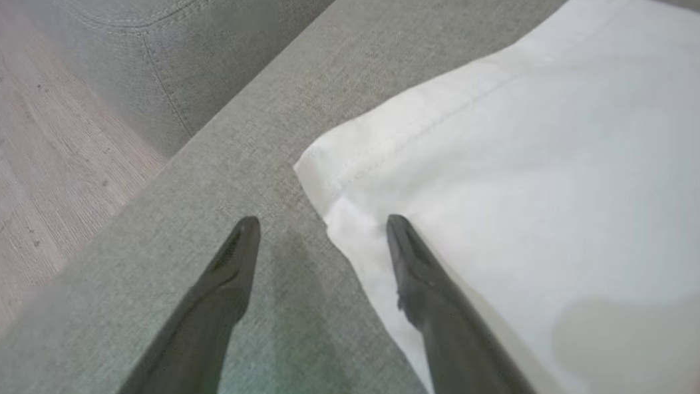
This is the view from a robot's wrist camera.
[request] What is the distance between the camera and point (398, 12)? [centimeters] Roughly is fine. Leave out the unit.
[reply] 15
[request] Point (479, 64) — depth? [centimeters] Roughly is fine. Leave out the unit.
[reply] 13
[request] Point (299, 250) closer than point (412, 61)? Return a boolean.
[reply] true
[request] Say how much deeper point (78, 136) sits than point (280, 363). [centimeters] Roughly is fine. Leave out the unit.
[reply] 49
[request] What's the z-distance of point (277, 301) from the camera? [centimeters] Roughly is fine. Leave out the unit.
[reply] 10
